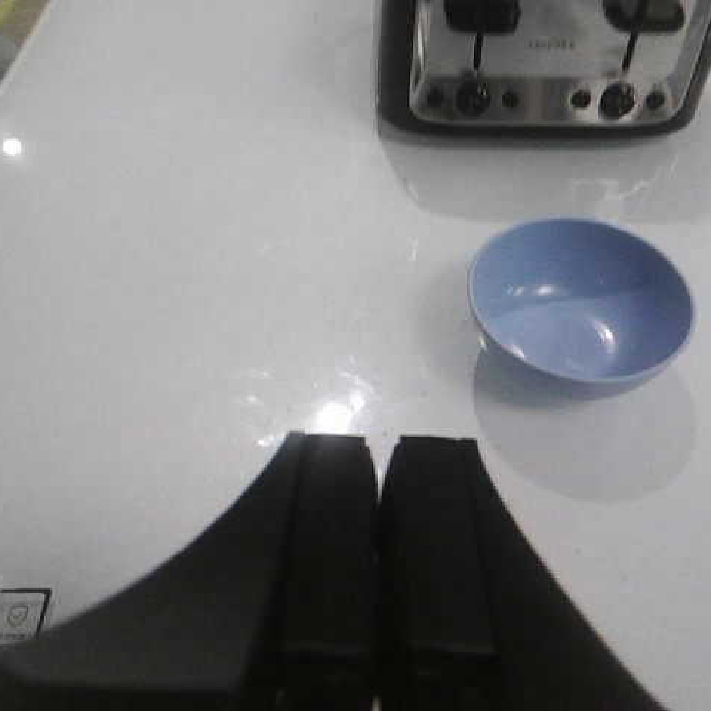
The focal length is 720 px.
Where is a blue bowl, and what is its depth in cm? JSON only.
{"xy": [571, 296], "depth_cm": 49.5}
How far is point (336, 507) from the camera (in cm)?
9.5
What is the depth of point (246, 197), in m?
0.569
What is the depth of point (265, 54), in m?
0.696
